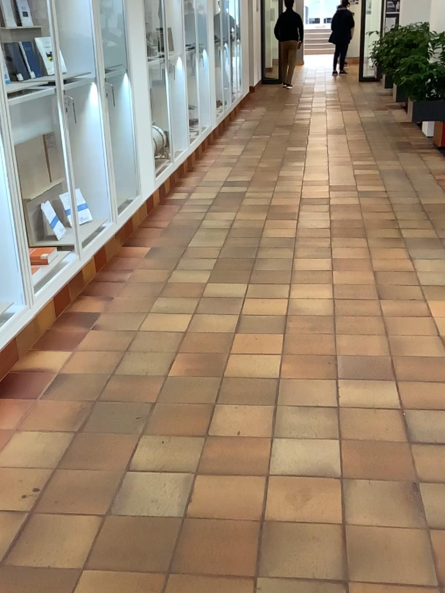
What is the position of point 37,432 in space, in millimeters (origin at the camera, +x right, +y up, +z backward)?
(-715, -526, -2853)

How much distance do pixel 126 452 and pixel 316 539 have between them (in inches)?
32.3

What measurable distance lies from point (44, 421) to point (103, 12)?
3.01 meters

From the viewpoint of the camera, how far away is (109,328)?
3.79 metres

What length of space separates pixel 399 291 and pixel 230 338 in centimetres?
113

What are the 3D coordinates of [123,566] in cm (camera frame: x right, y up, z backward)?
(-29, -78, -212)

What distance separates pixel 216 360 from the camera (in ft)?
11.2

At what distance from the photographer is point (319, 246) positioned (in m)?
4.97

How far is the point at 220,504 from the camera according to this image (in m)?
2.39

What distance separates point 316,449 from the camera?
267 centimetres

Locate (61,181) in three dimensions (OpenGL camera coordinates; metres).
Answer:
(-1.07, 0.77, -4.93)

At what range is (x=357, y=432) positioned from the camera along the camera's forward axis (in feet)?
9.10

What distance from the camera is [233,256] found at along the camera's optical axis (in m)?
4.83

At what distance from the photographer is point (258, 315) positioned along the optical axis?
3912 millimetres

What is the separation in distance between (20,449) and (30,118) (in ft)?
8.28

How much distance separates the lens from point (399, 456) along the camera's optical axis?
8.55ft
